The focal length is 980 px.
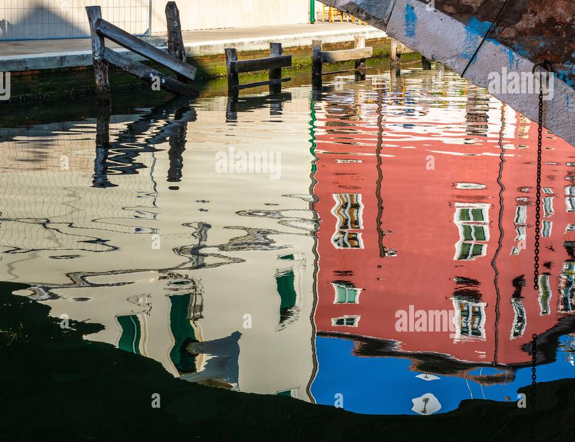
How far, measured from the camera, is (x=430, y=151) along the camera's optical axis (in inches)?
329

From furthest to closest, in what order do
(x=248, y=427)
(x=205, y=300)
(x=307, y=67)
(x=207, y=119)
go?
(x=307, y=67) → (x=207, y=119) → (x=205, y=300) → (x=248, y=427)

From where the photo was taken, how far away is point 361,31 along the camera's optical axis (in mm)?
16663

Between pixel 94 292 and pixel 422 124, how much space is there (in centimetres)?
569

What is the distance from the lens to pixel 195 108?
436 inches

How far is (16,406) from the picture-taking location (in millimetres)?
3699

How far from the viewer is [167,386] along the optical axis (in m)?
3.92

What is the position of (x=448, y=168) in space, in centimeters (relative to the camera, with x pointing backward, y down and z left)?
(-767, -40, -125)

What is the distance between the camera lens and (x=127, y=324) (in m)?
4.46

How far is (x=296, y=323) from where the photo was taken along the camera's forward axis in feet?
14.8

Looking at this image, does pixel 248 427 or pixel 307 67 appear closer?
pixel 248 427

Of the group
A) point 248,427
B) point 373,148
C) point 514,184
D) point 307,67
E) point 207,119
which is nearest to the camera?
point 248,427

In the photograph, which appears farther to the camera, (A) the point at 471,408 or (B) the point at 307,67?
(B) the point at 307,67

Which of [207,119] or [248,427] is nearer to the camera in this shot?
[248,427]

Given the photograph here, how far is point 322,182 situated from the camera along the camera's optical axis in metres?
7.19

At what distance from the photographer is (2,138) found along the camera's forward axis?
8853mm

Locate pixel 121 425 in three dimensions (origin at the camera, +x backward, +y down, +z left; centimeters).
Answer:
(-359, 75, 60)

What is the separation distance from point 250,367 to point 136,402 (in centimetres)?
53

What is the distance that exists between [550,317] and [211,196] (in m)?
2.81

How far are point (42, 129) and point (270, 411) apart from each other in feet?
20.8

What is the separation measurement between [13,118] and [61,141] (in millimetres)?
1441

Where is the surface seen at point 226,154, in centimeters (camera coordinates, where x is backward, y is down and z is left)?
(-824, -56, 51)

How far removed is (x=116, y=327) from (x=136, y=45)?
674 cm
